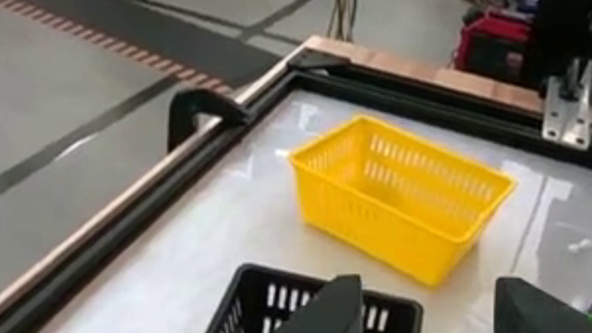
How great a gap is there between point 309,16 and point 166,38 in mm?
820

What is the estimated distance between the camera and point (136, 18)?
125.27 inches

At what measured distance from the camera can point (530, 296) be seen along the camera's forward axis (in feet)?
0.299

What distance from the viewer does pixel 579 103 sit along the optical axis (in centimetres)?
72.9

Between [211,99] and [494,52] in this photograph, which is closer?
[211,99]

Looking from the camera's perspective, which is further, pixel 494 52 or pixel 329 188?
pixel 494 52

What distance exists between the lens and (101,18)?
10.291 ft

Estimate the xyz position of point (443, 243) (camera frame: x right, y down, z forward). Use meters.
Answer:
(0.102, 0.053, 0.430)

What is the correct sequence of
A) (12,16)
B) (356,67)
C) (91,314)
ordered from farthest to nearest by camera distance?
(12,16) > (356,67) > (91,314)

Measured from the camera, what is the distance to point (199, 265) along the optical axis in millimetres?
463

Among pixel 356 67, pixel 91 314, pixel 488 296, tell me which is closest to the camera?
pixel 91 314

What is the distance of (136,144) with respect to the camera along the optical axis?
2.227 metres

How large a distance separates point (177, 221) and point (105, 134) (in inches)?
72.57

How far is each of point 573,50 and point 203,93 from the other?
0.592 metres

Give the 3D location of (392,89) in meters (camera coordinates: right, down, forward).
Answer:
(0.115, -0.090, 0.749)

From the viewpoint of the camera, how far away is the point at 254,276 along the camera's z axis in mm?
382

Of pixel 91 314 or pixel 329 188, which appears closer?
pixel 91 314

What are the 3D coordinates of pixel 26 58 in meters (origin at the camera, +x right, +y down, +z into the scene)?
(-1.068, -0.430, 2.714)

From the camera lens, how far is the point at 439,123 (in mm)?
684

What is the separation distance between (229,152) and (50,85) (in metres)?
2.135

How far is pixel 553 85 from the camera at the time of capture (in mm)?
763

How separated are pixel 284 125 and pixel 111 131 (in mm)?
1749

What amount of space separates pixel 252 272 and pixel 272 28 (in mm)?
2945
